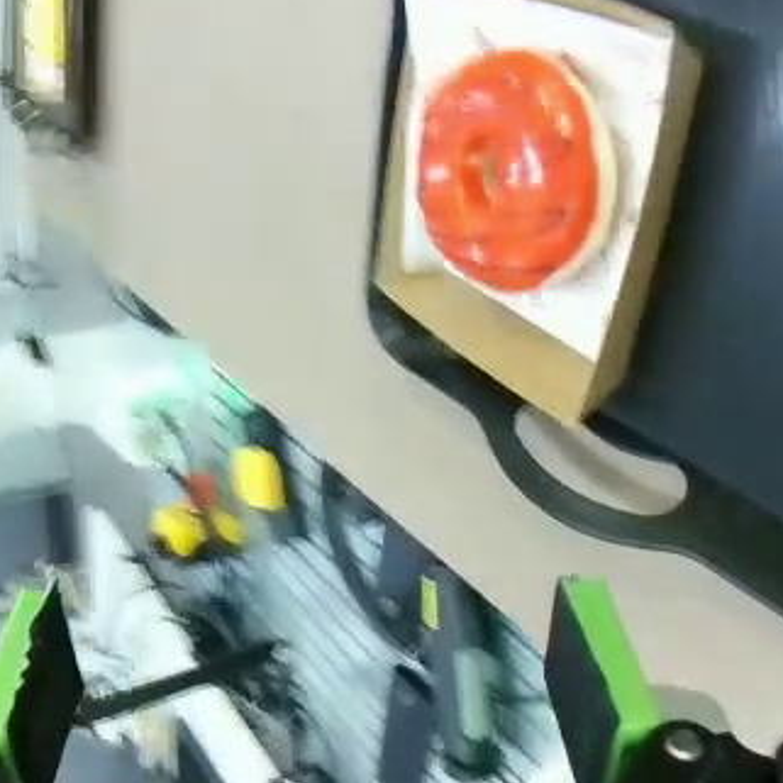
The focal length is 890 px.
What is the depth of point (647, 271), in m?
0.30
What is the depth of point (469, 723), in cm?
62.8
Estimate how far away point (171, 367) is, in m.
1.06
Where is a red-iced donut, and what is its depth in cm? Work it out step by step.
Location: (508, 169)
Edge pixels: (511, 50), (511, 293)
Size in pixels = 293 - 50 = 243 px
Physical size ~ 9.3 cm
Depth = focal length * physical size / size in pixels = 890 * 9.3 / 243 = 34.1 cm
